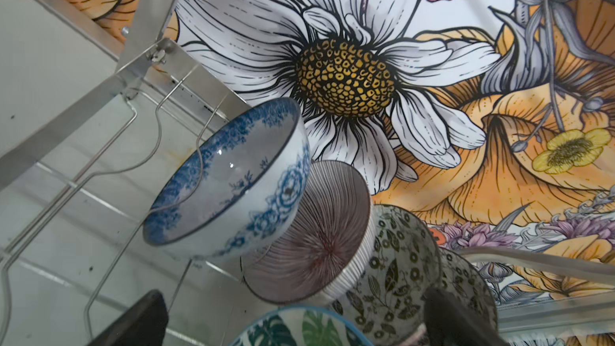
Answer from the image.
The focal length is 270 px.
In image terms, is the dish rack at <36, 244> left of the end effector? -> yes
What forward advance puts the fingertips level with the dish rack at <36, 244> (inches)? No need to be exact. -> 2 in
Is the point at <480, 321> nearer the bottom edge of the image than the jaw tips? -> yes
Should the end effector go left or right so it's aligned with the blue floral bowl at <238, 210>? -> left
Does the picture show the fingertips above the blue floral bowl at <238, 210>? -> no
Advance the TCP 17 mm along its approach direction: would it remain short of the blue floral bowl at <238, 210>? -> yes
